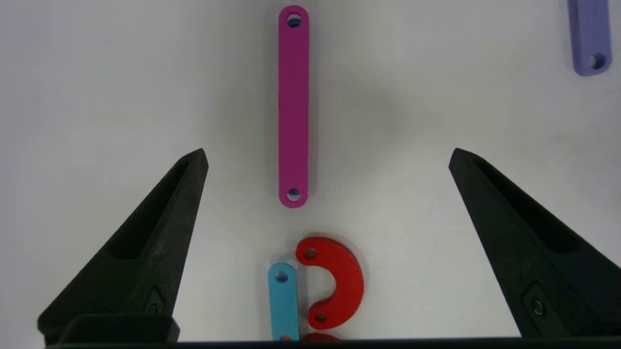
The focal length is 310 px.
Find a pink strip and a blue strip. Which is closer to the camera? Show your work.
Pink strip: pixel (292, 34), depth ≈ 19.5 cm
Blue strip: pixel (281, 274), depth ≈ 22.7 cm
Compare the depths: 19.5 < 22.7
Closer to the camera: pink strip
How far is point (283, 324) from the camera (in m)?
0.227
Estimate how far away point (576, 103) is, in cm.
20.6
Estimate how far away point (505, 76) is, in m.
0.206
